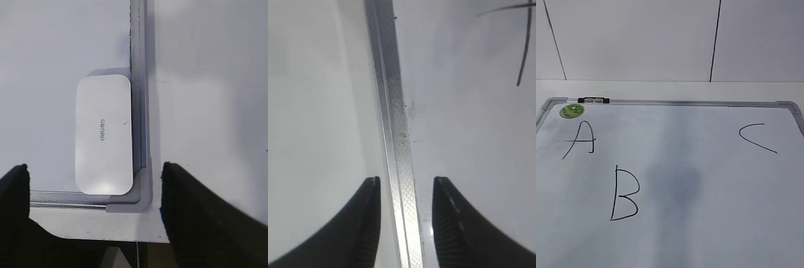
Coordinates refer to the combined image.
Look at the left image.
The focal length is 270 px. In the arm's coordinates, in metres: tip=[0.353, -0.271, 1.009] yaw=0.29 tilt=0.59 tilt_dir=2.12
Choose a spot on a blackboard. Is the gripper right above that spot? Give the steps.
Blackboard: at (0, 72)
Spot straight below the gripper: (117, 170)
Offset right in the image ~ -0.159 m
Offset up in the image ~ 0.131 m
Image right, in the arm's axes = (cos(yaw), sin(yaw)) = (cos(0.29), sin(0.29)) = (0.958, 0.286)
Image up, in the arm's axes = (-sin(yaw), cos(yaw)) = (-0.286, 0.958)
Move = offset right * image right + offset up * image up = -0.159 * (0.958, 0.286) + 0.131 * (-0.286, 0.958) = (-0.190, 0.080) m
Target = tip + move = (0.353, -0.271) + (-0.190, 0.080) = (0.163, -0.191) m
Distance to move = sqrt((-0.190)**2 + 0.080**2) = 0.206 m
Lined up (within 0.02 m)? 0.206 >= 0.02, so no
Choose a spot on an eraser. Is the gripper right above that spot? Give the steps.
Eraser: at (104, 134)
Spot straight below the gripper: (117, 170)
Offset right in the image ~ -0.014 m
Offset up in the image ~ 0.038 m
Image right, in the arm's axes = (cos(yaw), sin(yaw)) = (cos(0.29), sin(0.29)) = (0.958, 0.286)
Image up, in the arm's axes = (-sin(yaw), cos(yaw)) = (-0.286, 0.958)
Move = offset right * image right + offset up * image up = -0.014 * (0.958, 0.286) + 0.038 * (-0.286, 0.958) = (-0.024, 0.032) m
Target = tip + move = (0.353, -0.271) + (-0.024, 0.032) = (0.329, -0.239) m
Distance to move = sqrt((-0.024)**2 + 0.032**2) = 0.040 m
Lined up (within 0.02 m)? 0.040 >= 0.02, so no
